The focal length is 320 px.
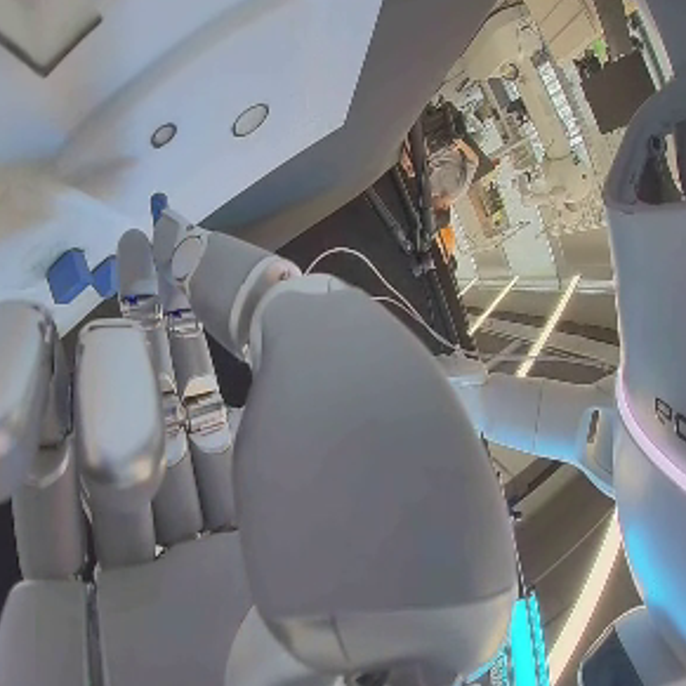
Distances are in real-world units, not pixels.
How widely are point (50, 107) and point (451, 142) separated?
2.99 metres

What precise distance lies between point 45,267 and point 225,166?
0.12 metres

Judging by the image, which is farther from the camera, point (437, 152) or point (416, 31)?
point (437, 152)

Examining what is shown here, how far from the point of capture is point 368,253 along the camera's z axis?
0.70 metres

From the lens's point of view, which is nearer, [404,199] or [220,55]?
[220,55]

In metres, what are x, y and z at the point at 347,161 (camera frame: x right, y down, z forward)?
(0.012, -0.178, 0.373)

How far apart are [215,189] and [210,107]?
0.09 meters

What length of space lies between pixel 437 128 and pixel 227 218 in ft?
9.12

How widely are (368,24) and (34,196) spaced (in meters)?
0.17

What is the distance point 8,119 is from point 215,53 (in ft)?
0.25

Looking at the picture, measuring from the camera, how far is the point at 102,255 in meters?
0.15

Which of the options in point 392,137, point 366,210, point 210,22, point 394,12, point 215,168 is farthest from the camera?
point 366,210

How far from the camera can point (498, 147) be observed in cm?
283.3

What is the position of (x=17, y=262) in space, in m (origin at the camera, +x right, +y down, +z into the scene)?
(-0.152, -0.032, 0.095)

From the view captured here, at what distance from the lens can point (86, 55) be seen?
5.5 centimetres

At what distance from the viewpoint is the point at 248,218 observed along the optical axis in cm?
33.2

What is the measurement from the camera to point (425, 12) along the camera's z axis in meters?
0.16

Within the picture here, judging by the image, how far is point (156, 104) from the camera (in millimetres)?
93

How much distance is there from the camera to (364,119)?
0.27 meters

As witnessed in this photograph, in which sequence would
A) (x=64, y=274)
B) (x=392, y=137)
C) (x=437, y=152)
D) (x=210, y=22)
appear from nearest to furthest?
1. (x=210, y=22)
2. (x=64, y=274)
3. (x=392, y=137)
4. (x=437, y=152)

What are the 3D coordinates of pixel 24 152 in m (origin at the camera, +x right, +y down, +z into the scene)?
(-0.102, -0.053, 0.061)

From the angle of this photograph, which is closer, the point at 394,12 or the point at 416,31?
the point at 394,12

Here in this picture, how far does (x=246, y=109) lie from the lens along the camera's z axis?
0.14 meters
